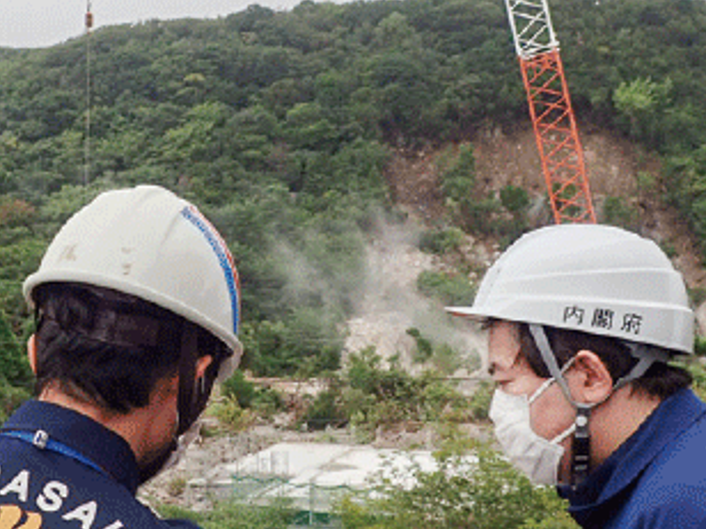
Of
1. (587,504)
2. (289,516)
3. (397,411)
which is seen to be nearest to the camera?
(587,504)

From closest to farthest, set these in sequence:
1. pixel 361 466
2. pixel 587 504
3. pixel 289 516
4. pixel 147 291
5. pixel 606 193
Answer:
pixel 147 291, pixel 587 504, pixel 289 516, pixel 361 466, pixel 606 193

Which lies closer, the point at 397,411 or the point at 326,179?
the point at 397,411

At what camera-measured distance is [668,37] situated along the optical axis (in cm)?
7456

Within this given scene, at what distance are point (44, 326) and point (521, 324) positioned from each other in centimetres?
77

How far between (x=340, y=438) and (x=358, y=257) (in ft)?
90.5

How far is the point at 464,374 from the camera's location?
139ft

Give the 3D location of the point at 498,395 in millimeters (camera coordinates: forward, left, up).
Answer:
(1753, -246, -225)

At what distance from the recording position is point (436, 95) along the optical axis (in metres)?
74.7

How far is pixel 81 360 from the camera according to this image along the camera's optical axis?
1.19 m

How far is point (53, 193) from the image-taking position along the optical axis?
65.9 meters

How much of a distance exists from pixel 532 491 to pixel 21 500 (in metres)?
12.5

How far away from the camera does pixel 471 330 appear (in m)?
56.8

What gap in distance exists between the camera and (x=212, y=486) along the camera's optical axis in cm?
2782

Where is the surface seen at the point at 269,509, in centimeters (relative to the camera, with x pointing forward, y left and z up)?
(1982, 166, -487)

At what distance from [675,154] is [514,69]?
1359cm

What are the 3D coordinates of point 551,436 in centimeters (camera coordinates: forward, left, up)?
(166, -32, -28)

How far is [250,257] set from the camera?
60.2m

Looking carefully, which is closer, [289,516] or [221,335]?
[221,335]

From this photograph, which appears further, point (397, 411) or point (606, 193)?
point (606, 193)

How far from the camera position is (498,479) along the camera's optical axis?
12.8 metres

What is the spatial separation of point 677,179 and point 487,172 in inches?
500

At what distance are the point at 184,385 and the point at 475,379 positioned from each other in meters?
41.2
